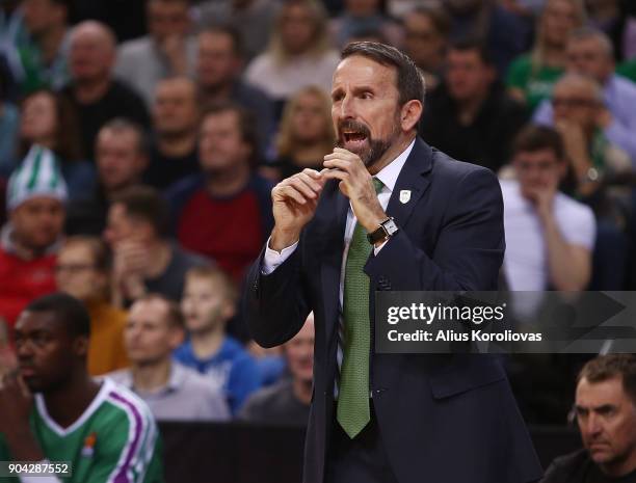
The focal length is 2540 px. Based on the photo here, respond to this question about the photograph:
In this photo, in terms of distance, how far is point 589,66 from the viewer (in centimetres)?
1556

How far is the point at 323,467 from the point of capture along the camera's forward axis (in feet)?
20.0

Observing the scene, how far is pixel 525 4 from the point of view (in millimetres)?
19562

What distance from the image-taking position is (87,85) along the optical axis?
1772 cm

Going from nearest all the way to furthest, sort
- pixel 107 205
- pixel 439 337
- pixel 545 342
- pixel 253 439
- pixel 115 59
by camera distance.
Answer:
pixel 439 337 < pixel 545 342 < pixel 253 439 < pixel 107 205 < pixel 115 59

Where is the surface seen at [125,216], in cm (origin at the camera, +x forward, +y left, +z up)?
(1402, 107, 14)

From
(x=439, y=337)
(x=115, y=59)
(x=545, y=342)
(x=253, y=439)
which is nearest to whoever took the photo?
(x=439, y=337)

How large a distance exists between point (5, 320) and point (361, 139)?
24.8ft

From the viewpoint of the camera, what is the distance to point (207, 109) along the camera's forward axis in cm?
1541

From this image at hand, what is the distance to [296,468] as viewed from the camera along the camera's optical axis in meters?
10.3

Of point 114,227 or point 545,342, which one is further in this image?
point 114,227

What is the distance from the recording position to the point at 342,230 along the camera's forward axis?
248 inches

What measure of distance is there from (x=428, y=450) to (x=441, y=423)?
0.07 metres

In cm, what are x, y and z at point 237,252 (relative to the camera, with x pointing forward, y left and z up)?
(1471, 47, -7)

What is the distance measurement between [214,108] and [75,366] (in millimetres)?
6643

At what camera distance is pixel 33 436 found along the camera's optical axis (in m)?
8.39

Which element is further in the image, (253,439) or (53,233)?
(53,233)

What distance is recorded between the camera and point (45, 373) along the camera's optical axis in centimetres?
863

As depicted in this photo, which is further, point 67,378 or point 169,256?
point 169,256

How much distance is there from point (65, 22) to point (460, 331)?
584 inches

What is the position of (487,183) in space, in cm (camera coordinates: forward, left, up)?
(614, -41, 14)

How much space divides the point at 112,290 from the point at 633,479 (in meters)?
5.76

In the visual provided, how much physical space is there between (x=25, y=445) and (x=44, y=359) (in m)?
0.53
